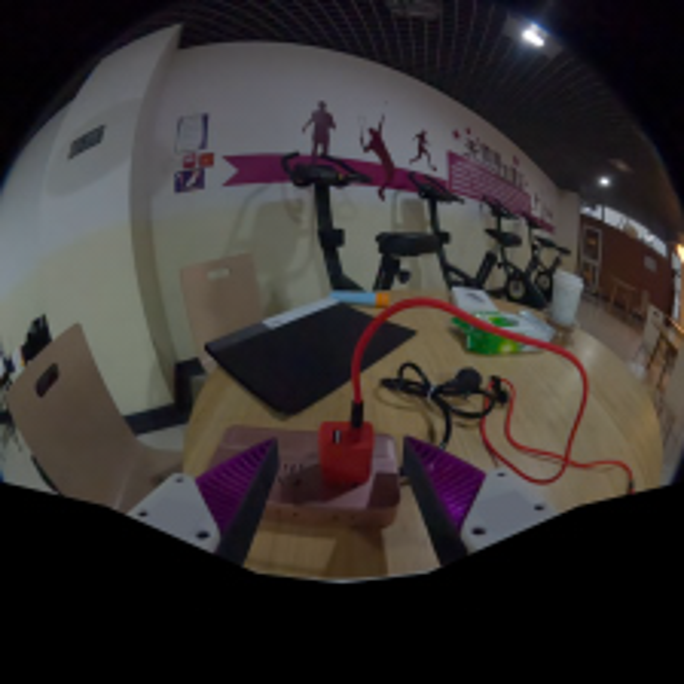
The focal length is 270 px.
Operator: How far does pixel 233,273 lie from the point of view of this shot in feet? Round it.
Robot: I'd say 4 feet.
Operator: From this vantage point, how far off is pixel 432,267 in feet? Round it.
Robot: Its depth is about 8 feet.
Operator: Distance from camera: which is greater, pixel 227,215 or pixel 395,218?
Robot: The more distant is pixel 395,218.
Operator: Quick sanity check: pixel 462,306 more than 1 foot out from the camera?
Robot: Yes
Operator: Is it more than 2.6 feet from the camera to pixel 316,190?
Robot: Yes
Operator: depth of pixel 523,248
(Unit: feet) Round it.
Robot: Somewhere near 11 feet.
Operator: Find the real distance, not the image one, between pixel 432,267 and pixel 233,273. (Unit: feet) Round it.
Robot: It comes to 7 feet.
